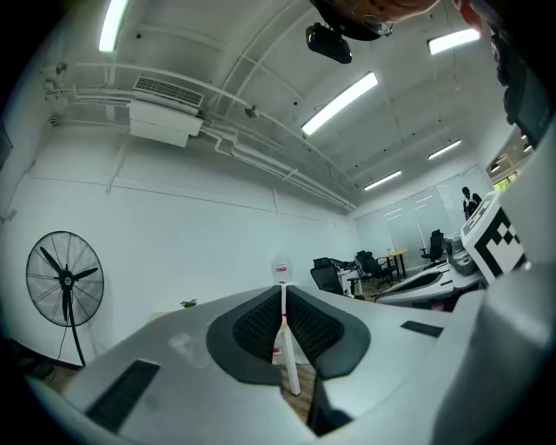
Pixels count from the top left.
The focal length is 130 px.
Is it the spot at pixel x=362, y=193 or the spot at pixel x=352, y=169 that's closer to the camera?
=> The spot at pixel x=352, y=169
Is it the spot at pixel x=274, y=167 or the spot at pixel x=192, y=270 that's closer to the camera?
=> The spot at pixel x=192, y=270
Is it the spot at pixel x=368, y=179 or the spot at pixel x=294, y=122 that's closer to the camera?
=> The spot at pixel x=294, y=122
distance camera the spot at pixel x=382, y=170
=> Roughly 3.68 m
